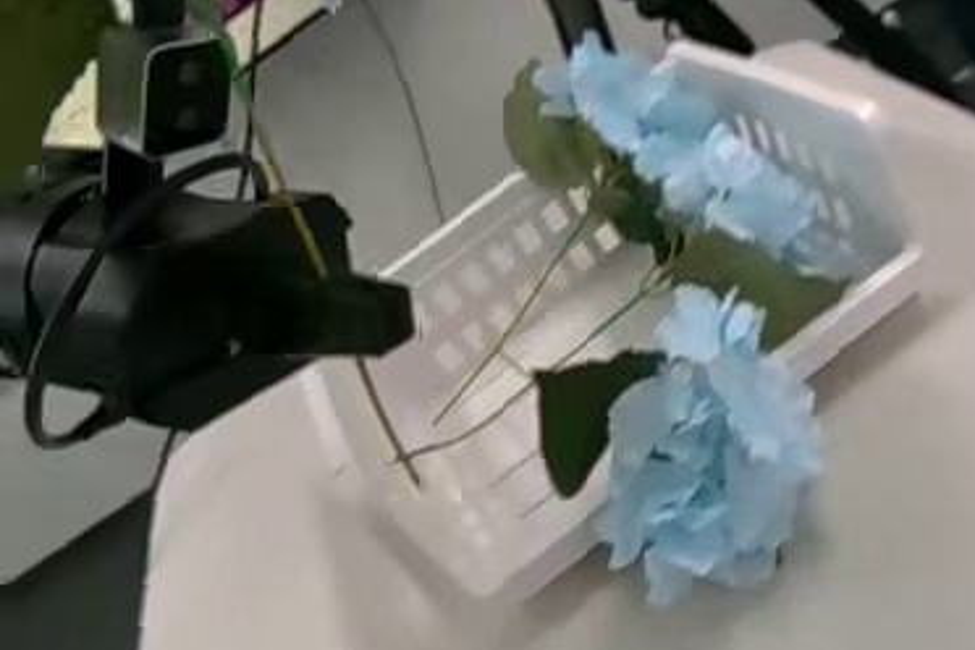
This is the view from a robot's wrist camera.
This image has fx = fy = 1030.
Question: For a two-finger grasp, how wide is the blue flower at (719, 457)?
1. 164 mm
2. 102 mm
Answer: 2

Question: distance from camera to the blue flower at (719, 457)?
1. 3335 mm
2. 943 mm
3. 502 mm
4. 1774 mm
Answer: 3

